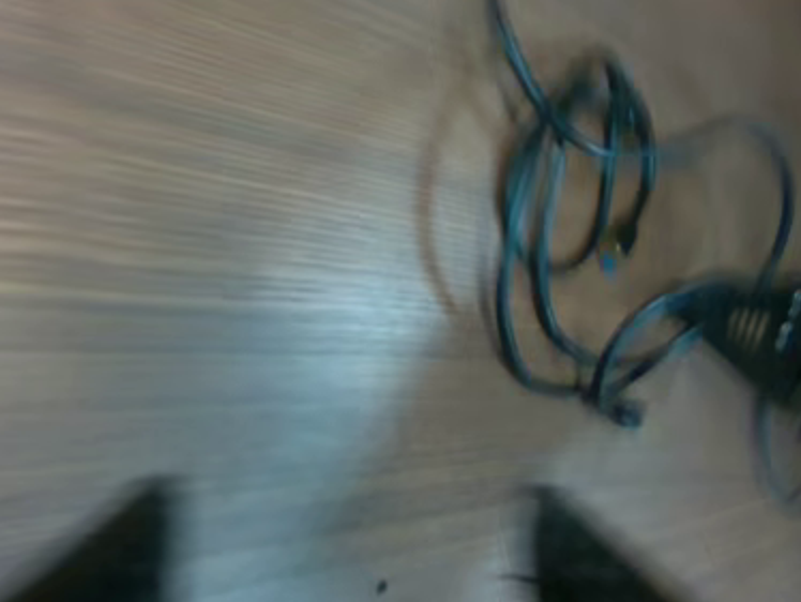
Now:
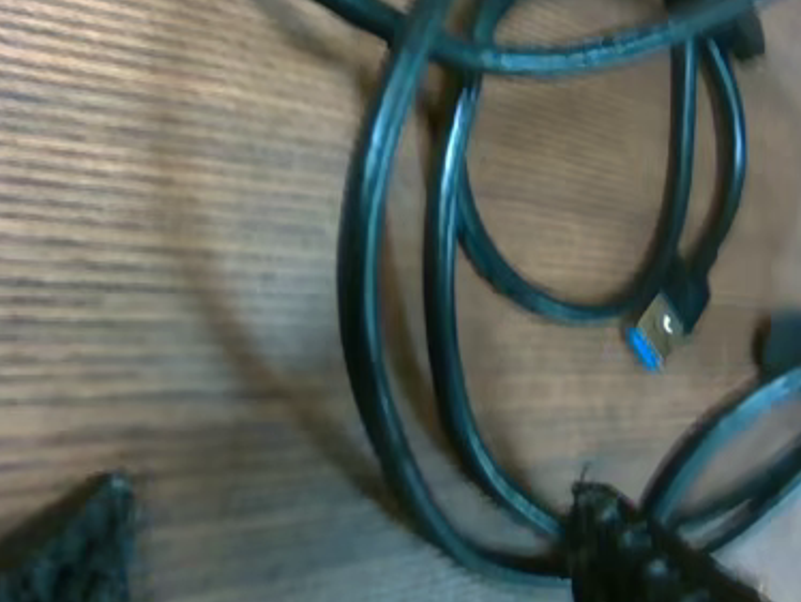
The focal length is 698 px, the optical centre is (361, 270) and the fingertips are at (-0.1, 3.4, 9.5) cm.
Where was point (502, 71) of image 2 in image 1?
[578, 143]
